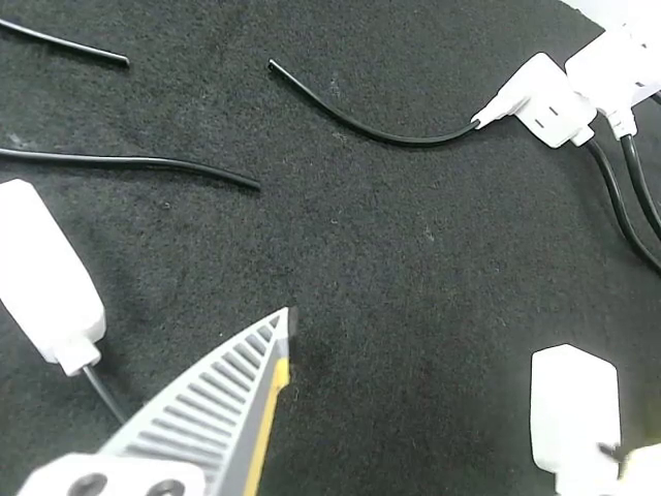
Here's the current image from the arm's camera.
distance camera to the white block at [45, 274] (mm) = 131
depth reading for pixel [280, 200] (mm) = 197
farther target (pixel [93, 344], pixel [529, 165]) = pixel [529, 165]
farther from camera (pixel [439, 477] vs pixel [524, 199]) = pixel [524, 199]
